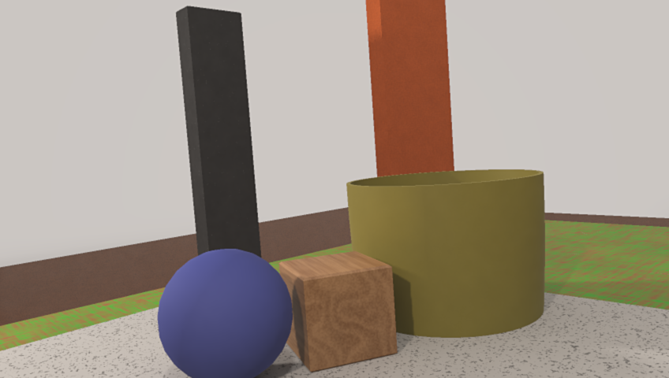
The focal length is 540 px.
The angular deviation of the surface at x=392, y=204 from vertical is 0°.
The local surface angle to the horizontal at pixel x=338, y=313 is 90°.
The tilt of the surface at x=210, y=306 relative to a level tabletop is 63°.
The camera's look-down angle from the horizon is 4°.
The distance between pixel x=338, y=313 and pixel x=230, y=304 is 2.4 inches.
